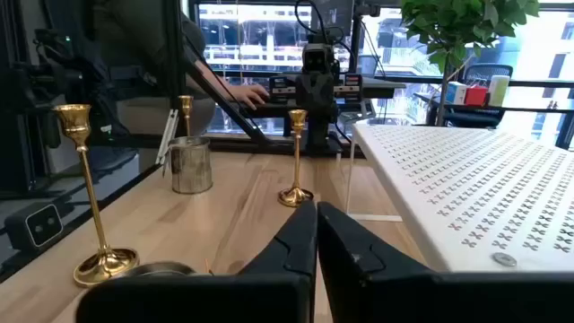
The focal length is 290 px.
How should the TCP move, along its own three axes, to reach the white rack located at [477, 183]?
right: 14.0 cm; down: 4.3 cm; forward: 11.9 cm

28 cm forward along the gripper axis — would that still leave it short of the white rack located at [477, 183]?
no

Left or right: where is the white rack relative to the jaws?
right

